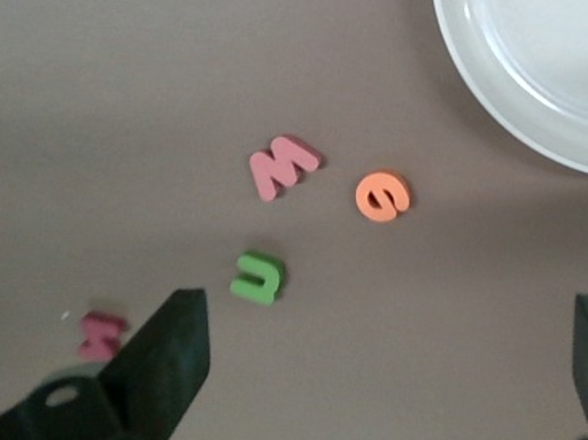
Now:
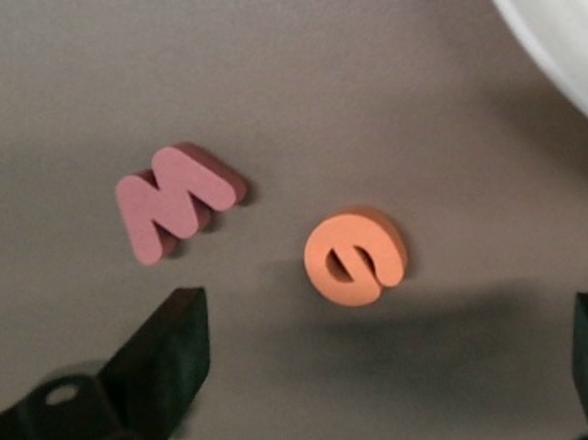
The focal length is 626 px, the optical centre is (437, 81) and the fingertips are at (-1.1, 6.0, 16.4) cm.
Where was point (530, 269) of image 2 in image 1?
[475, 201]
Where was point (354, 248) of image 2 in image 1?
[383, 190]
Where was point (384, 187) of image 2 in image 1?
[397, 157]
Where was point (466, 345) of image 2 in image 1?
[442, 241]
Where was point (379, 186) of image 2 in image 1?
[394, 156]
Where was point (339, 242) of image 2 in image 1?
[374, 187]
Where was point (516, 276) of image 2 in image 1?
[467, 204]
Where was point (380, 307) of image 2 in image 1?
[397, 221]
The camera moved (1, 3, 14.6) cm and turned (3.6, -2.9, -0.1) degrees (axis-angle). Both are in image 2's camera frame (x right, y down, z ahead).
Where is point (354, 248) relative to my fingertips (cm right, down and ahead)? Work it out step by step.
In image 1: (383, 190)
Lens distortion: small
With the camera's turn undone = (383, 190) rotated by (-3.6, 2.9, 0.1) degrees = (414, 231)
Shift in x = 414 - 354 = 60 px
Pixels from centre = 414 - 437 = -23 px
Depth = (focal length · move right - pixels from centre · move ahead) / shift = (626 · 1 - (-23) · 14.6) / 60 = (626 - (-335.8)) / 60 = 961.8 / 60 = 16.0 cm
Right of the camera = (x - centre x) · depth / focal length = (354 - 437) · 16.0 / 626 = -2.1 cm
Down from the camera = (y - centre y) · depth / focal length = (248 - 81) · 16.0 / 626 = 4.3 cm
From the fingertips = (right, down, depth) - fingertips = (-2.1, 4.3, 16.0) - (-1.1, 6.0, 16.4) = (-1.0, -1.7, -0.4) cm
Would closing now pinch that exact spot? maybe
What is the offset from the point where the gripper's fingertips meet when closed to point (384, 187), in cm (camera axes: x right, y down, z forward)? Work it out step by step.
In image 1: (397, 157)
Lens distortion: small
With the camera's turn undone = (397, 157) rotated by (-3.6, 2.9, 0.1) degrees = (428, 197)
Shift in x = 428 - 384 = 44 px
Pixels from centre = 428 - 437 = -9 px
Depth = (focal length · move right - pixels from centre · move ahead) / shift = (626 · 1 - (-9) · 14.6) / 44 = (626 - (-131.4)) / 44 = 757.4 / 44 = 17.2 cm
Right of the camera = (x - centre x) · depth / focal length = (384 - 437) · 17.2 / 626 = -1.5 cm
Down from the camera = (y - centre y) · depth / focal length = (187 - 81) · 17.2 / 626 = 2.9 cm
From the fingertips = (right, down, depth) - fingertips = (-1.5, 2.9, 17.2) - (-1.1, 6.0, 16.4) = (-0.4, -3.1, 0.8) cm
Would closing now pinch that exact spot? no
